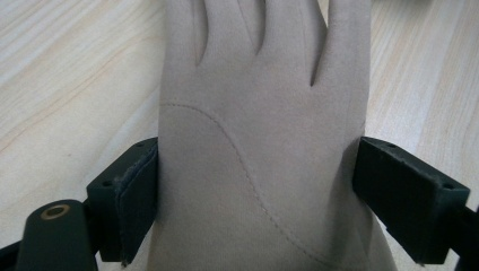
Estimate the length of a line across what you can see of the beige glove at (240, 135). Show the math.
Physical size ≈ 7.5 cm
Edges: (159, 135), (359, 135)
Size in the image = 359 − 159 = 200 px
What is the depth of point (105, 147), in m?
0.110
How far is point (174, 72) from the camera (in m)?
0.100
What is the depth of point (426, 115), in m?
0.126
